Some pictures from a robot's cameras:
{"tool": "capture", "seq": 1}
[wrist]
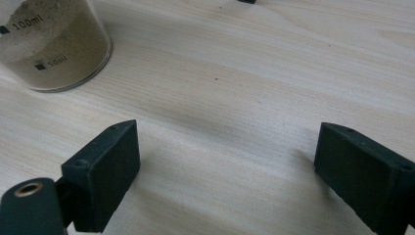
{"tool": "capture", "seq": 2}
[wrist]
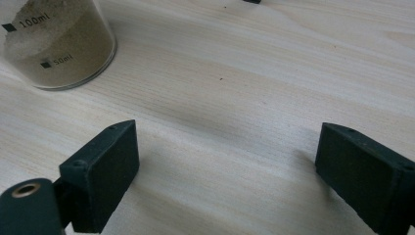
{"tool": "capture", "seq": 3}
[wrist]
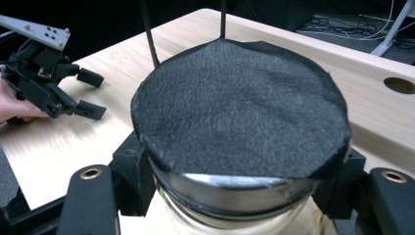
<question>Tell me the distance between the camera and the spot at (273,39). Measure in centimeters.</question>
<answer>50.7 cm</answer>
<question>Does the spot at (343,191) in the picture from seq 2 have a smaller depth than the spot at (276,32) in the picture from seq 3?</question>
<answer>yes</answer>
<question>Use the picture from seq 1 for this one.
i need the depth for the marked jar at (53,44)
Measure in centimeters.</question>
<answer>9.8 cm</answer>
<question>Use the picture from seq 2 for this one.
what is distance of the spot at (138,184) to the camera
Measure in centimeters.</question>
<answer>9.7 cm</answer>
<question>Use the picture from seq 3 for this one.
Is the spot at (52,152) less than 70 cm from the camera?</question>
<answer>yes</answer>
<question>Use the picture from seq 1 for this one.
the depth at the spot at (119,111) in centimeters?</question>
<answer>11.6 cm</answer>
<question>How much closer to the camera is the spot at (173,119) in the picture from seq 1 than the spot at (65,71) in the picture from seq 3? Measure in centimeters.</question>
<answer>23.7 cm</answer>
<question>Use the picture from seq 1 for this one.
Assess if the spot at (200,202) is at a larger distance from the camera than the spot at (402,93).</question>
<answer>no</answer>
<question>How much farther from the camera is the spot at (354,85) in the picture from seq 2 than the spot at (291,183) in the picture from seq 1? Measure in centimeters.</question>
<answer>2.7 cm</answer>
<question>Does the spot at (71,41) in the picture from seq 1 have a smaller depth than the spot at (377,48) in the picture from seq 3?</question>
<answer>yes</answer>
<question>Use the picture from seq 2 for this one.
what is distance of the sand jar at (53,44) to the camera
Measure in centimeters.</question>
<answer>9.7 cm</answer>
